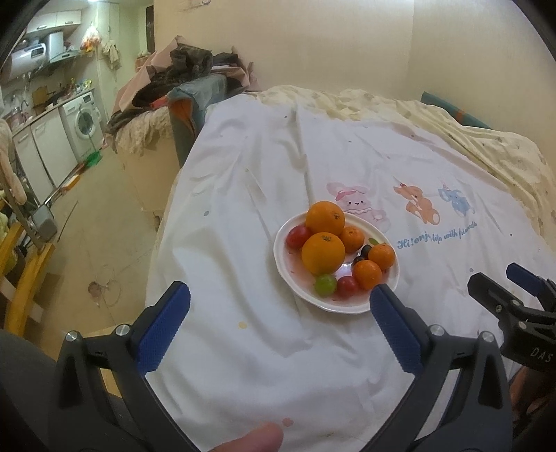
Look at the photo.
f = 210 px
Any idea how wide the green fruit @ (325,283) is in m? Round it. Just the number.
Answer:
0.03
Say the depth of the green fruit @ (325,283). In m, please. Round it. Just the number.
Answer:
0.26
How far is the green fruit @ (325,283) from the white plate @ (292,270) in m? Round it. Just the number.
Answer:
0.05
